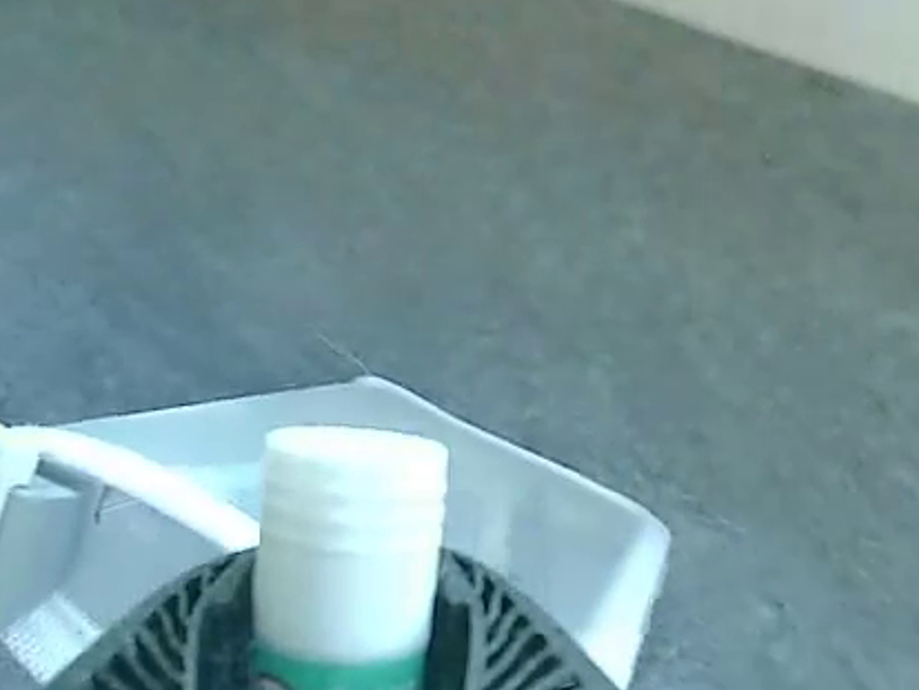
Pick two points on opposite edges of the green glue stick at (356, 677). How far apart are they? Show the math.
Real size ≈ 2.1 cm
Edge pixels: (251, 668), (422, 684)
Size in the image = √((422 − 251)² + (684 − 668)²) = 172 px
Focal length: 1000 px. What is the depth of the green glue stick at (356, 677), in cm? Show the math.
Distance = focal length × real size ÷ size in the image = 1000 × 2.1 ÷ 172 = 12.2 cm
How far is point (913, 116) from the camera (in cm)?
45.9
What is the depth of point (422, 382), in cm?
41.0
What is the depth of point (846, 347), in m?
0.391
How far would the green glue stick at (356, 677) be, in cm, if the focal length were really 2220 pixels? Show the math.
Distance = focal length × real size ÷ size in the image = 2220 × 2.1 ÷ 172 = 27.1 cm
